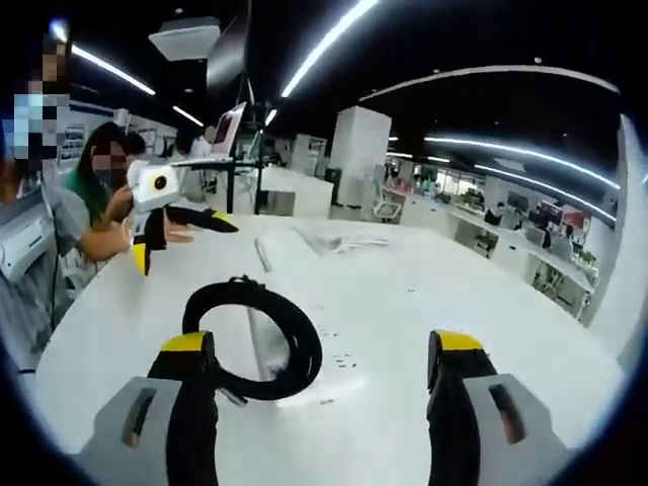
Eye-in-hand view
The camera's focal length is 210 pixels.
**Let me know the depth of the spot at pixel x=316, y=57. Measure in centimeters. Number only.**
215

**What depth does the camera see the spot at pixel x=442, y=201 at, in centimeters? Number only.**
318

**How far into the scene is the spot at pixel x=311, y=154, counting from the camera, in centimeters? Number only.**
525

